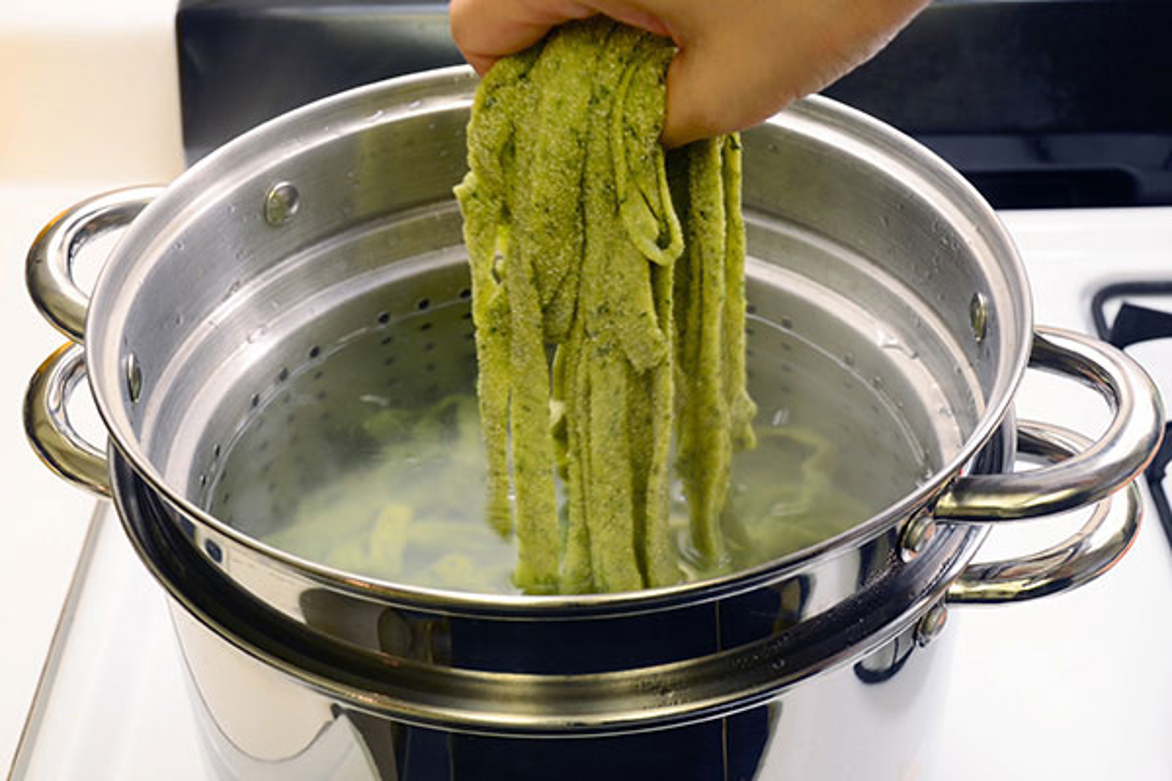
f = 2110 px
- object width the green pasta @ (x=602, y=311) (cm): 7
- the pot handle @ (x=1088, y=461) camera distance (cm): 53
